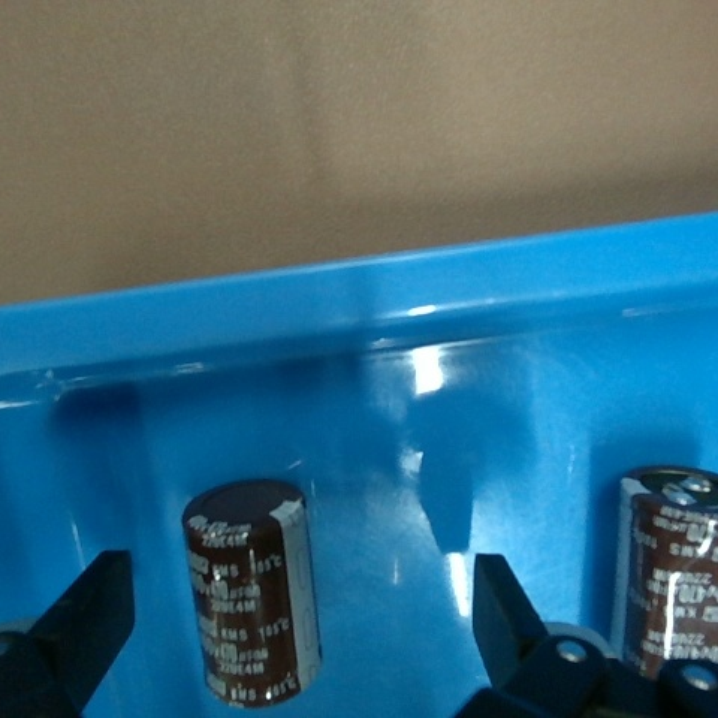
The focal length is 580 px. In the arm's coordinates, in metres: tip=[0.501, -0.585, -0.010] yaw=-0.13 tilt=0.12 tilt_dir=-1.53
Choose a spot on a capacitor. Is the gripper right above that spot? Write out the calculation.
Capacitor: pixel (247, 527)
Spot straight below the gripper: (303, 584)
Error right in the picture: about -0.010 m
Error up in the picture: about 0.035 m
Picture right, in the arm's axes = (cos(yaw), sin(yaw)) = (cos(-0.13), sin(-0.13)) = (0.992, -0.130)
Picture up, in the arm's axes = (-sin(yaw), cos(yaw)) = (0.130, 0.992)
Move = error right * picture right + error up * picture up = -0.010 * (0.992, -0.130) + 0.035 * (0.130, 0.992) = (-0.005, 0.036) m
Goal = tip + move = (0.501, -0.585) + (-0.005, 0.036) = (0.496, -0.549) m
Distance to move = sqrt((-0.005)^2 + 0.036^2) = 0.036 m
Lined up (within 0.02 m)? 0.036 >= 0.02, so no
